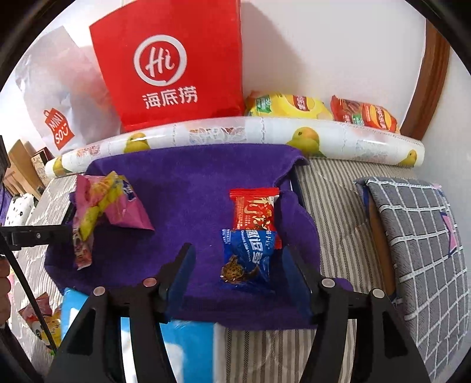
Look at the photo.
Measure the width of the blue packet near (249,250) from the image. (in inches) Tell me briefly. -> Best guess: 1.6 inches.
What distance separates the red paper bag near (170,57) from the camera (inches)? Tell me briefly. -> The red paper bag near (170,57) sits about 7.0 inches away.
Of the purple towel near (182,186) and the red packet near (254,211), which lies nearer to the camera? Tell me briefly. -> That would be the red packet.
